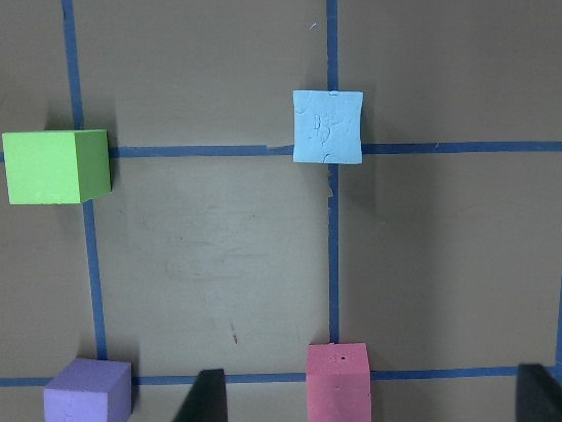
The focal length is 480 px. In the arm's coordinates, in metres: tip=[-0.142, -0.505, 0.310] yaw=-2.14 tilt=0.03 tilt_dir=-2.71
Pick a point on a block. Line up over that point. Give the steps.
Block: pixel (53, 167)
Going straight down, the gripper lands at: (336, 222)
Error right in the image ≈ -0.235 m
Error up in the image ≈ 0.062 m
Image right, in the arm's axes = (cos(yaw), sin(yaw)) = (cos(-2.14), sin(-2.14)) = (-0.539, -0.842)
Image up, in the arm's axes = (-sin(yaw), cos(yaw)) = (0.842, -0.539)
Move = error right × image right + error up × image up = -0.235 × (-0.539, -0.842) + 0.062 × (0.842, -0.539) = (0.179, 0.164) m
New position = tip + move = (-0.142, -0.505) + (0.179, 0.164) = (0.037, -0.341) m
Distance to move = √(0.179² + 0.164²) = 0.243 m
Lined up to begin with (within 0.02 m)? 0.243 ≥ 0.02, so no
